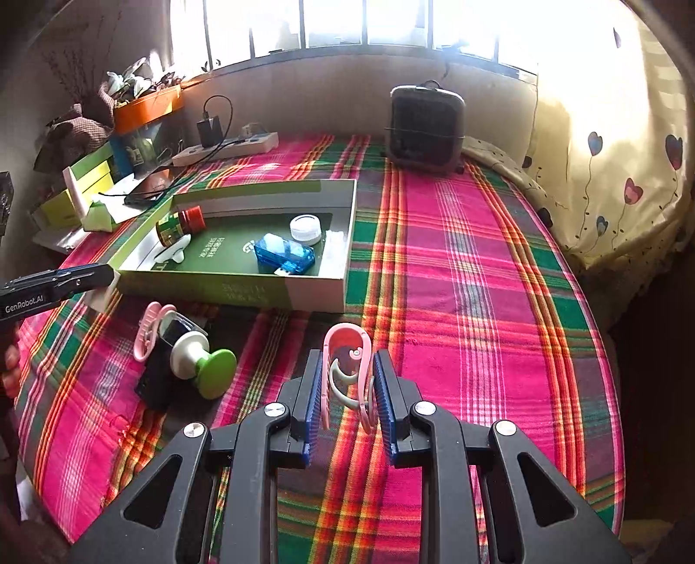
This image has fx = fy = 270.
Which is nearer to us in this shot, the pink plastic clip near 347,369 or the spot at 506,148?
The pink plastic clip near 347,369 is nearer the lens.
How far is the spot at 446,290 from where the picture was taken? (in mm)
Somewhere near 203 millimetres.
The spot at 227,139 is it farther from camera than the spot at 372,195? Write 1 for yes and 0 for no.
1
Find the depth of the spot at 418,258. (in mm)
228 millimetres.
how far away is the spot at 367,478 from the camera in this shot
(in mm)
115 millimetres or so.
